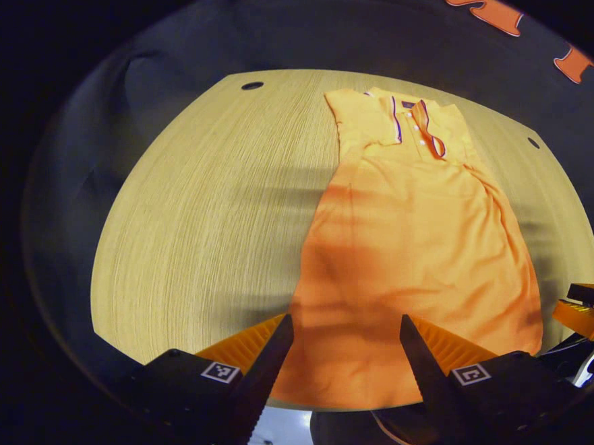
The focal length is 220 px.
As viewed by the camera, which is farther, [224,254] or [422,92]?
[422,92]

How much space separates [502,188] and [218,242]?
0.439 metres

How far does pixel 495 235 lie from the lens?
0.189 metres

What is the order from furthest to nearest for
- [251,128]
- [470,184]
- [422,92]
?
[422,92] → [251,128] → [470,184]

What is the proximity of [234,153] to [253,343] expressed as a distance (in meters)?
0.283

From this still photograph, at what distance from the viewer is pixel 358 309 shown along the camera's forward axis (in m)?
0.181

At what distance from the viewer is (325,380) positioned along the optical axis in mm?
150

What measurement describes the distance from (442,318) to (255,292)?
7.61 inches

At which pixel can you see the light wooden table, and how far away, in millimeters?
(199,213), 256 millimeters

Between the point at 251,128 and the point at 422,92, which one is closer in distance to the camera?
the point at 251,128

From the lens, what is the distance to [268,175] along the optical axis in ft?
0.897

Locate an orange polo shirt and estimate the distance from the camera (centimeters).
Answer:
[414,253], 20.0 centimeters

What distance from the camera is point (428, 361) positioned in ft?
0.229

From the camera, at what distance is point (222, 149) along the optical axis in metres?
0.308

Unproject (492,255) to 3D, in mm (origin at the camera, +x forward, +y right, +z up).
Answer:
(178, 233, -45)

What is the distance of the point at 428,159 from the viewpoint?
0.264 m

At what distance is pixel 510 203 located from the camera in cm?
21.8

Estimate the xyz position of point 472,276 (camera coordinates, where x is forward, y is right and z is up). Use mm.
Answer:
(174, 192, -69)

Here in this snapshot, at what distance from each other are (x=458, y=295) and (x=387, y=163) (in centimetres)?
21.0
